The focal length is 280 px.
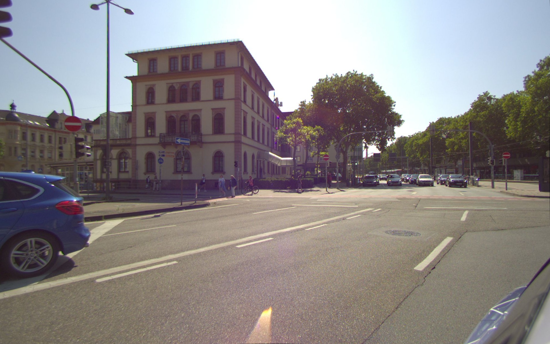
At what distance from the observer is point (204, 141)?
106 feet

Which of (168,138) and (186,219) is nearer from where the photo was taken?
(186,219)

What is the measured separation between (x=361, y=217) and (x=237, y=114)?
24.0 metres

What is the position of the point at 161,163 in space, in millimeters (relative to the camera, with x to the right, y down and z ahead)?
(-12843, -563, 33328)

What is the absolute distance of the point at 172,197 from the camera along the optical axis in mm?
21513

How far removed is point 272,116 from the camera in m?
48.5

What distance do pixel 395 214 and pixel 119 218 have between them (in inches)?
401

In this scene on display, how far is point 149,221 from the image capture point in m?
9.98

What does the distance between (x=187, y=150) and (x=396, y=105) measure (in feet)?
109

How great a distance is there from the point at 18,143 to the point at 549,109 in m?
107

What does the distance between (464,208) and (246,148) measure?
82.6 ft

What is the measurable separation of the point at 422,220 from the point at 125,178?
3490 cm

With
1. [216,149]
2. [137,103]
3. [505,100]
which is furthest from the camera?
[505,100]

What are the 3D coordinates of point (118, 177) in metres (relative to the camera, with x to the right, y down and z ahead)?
(-19.10, 1.06, 35.52)

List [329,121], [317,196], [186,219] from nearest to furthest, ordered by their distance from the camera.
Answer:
[186,219]
[317,196]
[329,121]

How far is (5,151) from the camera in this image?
222 ft

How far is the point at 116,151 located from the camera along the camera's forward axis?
3546 centimetres

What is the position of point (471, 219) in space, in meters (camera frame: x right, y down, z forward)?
(6.31, 1.53, 8.96)

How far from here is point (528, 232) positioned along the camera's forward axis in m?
7.00

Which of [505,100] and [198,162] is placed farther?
[505,100]

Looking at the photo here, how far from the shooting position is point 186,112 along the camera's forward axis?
107 feet

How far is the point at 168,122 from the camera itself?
33.5 metres

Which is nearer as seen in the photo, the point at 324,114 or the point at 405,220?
the point at 405,220
